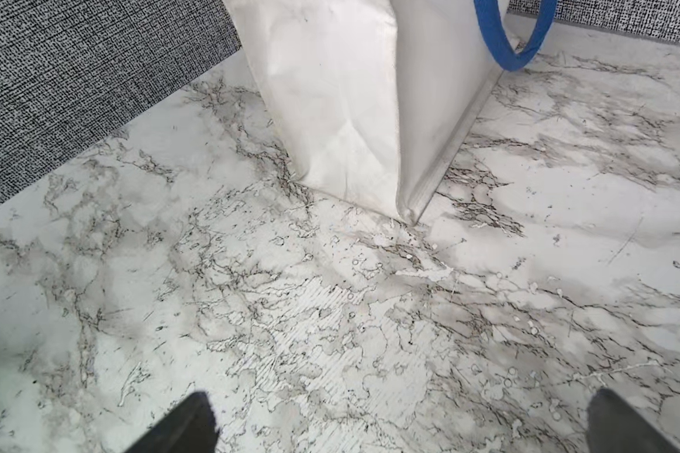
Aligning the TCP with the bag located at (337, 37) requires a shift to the left.
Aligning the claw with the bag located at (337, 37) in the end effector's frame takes 0.048 meters left and 0.056 meters up.
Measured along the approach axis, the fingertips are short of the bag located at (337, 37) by 0.246 meters.
